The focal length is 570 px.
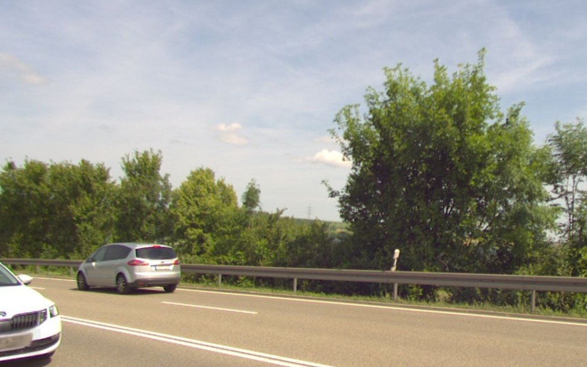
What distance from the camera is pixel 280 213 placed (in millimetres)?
23688

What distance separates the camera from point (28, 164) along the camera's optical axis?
40.8 meters

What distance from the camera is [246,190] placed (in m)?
24.6

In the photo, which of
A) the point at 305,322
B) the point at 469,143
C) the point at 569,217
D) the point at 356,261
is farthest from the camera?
the point at 356,261

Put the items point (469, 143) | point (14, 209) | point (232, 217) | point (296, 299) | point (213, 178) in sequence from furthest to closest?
1. point (14, 209)
2. point (213, 178)
3. point (232, 217)
4. point (296, 299)
5. point (469, 143)

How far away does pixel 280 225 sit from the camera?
23.3 m

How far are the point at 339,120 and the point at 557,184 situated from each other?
737 cm

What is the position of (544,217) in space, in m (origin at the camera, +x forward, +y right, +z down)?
(16.13, 7.43, 0.94)

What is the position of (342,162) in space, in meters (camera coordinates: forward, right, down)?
(18.63, 1.63, -0.66)

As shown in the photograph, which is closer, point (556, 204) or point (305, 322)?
point (305, 322)

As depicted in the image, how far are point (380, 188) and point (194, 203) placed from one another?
1472 centimetres

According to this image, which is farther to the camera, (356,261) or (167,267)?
(356,261)

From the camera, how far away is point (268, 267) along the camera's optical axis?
22108 mm

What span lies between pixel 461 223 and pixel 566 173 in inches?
125

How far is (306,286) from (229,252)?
18.1 feet

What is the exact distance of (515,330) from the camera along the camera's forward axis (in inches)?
387

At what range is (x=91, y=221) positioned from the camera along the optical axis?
37.1m

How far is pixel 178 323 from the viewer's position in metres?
11.6

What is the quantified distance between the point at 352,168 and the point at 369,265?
337 centimetres

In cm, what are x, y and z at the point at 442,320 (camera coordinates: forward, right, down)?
(1157, 313, 279)

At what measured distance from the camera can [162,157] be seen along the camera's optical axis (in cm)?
3259

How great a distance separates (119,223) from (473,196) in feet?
71.5

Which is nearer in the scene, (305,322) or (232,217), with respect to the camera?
(305,322)
